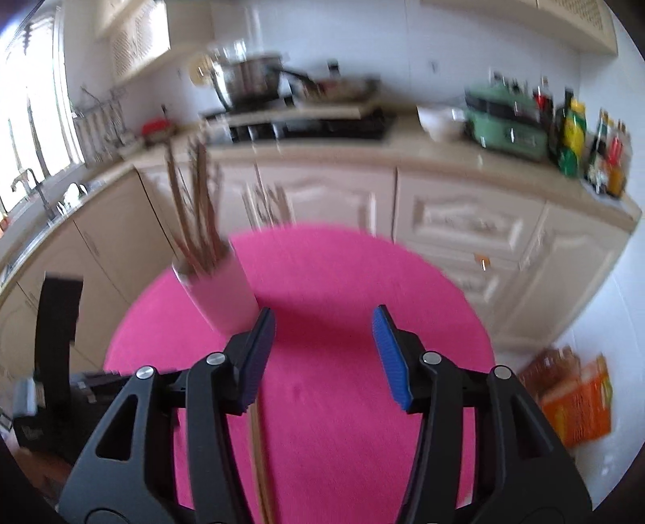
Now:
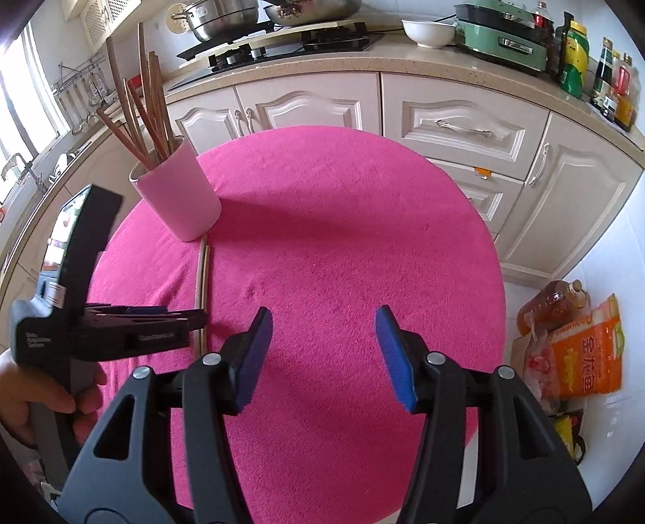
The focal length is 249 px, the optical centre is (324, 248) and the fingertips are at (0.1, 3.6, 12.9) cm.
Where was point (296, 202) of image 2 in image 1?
[330, 312]
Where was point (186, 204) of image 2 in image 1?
[231, 306]
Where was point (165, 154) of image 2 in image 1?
[214, 259]
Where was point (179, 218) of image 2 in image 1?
[221, 316]
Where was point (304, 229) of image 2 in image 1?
[339, 339]
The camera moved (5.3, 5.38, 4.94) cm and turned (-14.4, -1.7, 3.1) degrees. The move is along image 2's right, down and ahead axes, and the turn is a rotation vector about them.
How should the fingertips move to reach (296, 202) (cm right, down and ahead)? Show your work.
Same point in image 1: (330, 312)
Lens distortion: small
Corrected for the turn = (330, 312) rotated by (14.4, 1.7, -3.1) degrees = (339, 248)
Disparity in y = 248 - 202 = 46 px
Pixels from centre = 248 - 248 = 0 px
Depth = (focal length × move down - pixels from centre × move ahead) / disparity = (249 × 5.38 - 0 × 4.94) / 46 = (1339.62 - 0) / 46 = 1339.62 / 46 = 29.1 cm
Right of the camera = (x - centre x) × depth / focal length = (296 - 324) × 29.1 / 249 = -3.3 cm
Down from the camera = (y - centre y) × depth / focal length = (202 - 248) × 29.1 / 249 = -5.4 cm
Offset = (right, down, depth) - fingertips = (-3.3, -5.4, 29.1) - (0.1, 3.6, 12.9) = (-3.4, -9.0, 16.2) cm
Between the fingers? no
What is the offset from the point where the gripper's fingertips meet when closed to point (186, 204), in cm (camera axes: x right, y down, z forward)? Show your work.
Same point in image 1: (231, 306)
Lens distortion: too large to triangulate
Depth ≈ 24.8 cm
Right of the camera ≈ -15.6 cm
Down from the camera ≈ -4.9 cm
Offset = (right, down, depth) - fingertips = (-15.6, -4.9, 24.8) - (0.1, 3.6, 12.9) = (-15.7, -8.5, 11.9) cm
Between the fingers? no
